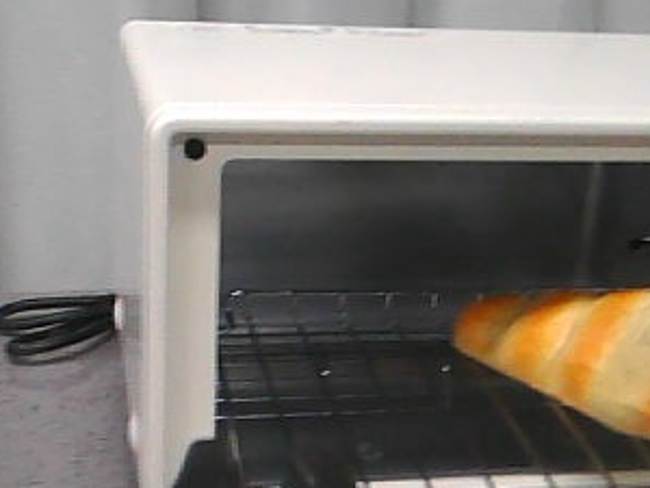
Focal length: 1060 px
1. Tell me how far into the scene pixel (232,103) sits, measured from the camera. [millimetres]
376 mm
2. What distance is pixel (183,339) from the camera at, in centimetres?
38.7 cm
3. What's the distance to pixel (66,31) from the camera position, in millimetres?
689 mm
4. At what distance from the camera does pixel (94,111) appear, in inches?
27.9 in
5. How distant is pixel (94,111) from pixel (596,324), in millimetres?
398 mm
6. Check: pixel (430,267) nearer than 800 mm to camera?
yes
